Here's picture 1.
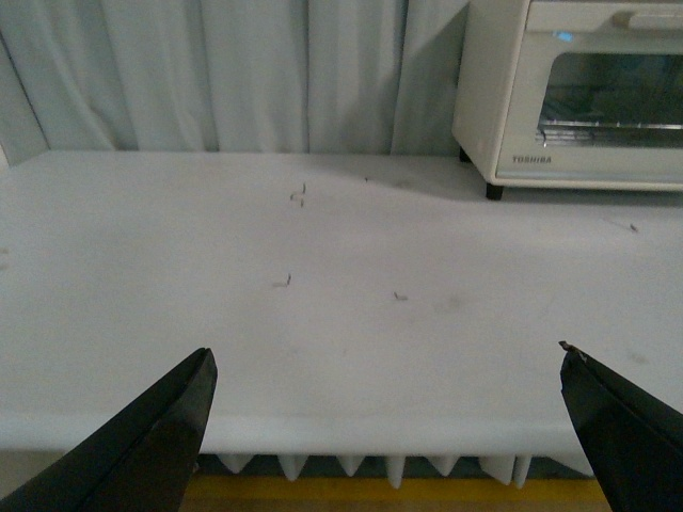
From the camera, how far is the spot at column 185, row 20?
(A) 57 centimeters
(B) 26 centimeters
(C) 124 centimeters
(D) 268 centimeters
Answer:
A
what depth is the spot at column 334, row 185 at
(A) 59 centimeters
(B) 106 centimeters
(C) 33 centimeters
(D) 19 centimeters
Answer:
A
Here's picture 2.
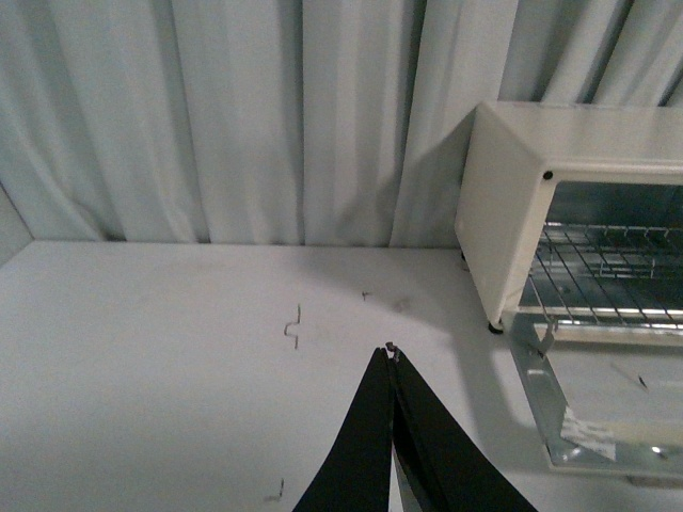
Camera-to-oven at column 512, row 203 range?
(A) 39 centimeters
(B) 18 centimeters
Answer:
A
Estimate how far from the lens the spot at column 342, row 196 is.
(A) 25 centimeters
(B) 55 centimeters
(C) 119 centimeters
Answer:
B
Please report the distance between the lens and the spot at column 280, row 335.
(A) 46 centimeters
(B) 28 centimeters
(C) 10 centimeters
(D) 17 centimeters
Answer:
A
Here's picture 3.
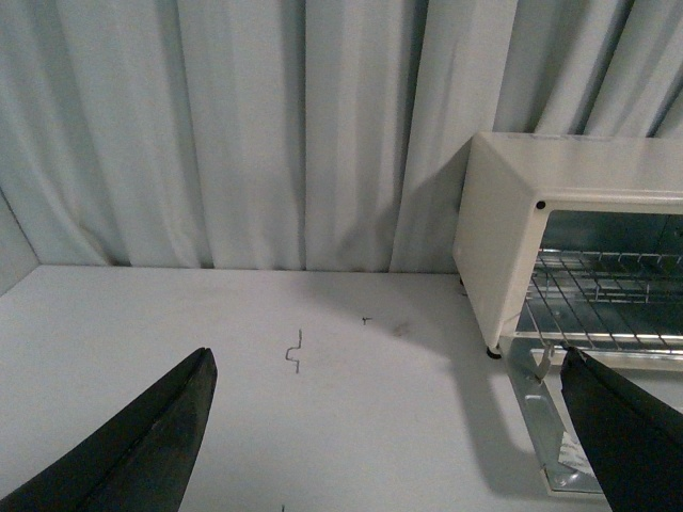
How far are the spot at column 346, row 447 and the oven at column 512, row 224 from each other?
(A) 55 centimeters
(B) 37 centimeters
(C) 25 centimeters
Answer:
C
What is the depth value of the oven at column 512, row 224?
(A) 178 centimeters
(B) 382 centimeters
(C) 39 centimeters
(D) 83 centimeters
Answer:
C
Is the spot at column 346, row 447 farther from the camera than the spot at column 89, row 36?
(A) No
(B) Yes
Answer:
A
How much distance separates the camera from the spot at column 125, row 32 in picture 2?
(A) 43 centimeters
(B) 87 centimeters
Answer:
A
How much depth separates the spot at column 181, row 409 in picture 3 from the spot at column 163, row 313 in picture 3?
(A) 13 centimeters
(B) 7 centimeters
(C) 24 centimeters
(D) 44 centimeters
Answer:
D
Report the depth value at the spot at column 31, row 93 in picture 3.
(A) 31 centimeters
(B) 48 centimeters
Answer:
B
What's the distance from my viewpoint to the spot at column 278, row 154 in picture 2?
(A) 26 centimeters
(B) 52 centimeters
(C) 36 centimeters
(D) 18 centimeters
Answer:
B
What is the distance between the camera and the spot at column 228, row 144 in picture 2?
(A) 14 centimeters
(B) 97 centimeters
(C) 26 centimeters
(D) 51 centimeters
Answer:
D
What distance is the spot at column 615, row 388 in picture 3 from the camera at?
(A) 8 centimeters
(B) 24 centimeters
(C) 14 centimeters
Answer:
A
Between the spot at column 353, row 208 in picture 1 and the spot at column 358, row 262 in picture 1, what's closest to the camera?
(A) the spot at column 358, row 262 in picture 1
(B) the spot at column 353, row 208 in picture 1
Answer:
A
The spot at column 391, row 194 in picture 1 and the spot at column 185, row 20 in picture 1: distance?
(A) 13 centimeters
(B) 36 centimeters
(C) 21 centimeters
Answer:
B
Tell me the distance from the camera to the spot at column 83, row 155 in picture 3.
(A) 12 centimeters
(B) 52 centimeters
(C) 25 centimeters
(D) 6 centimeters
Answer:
B
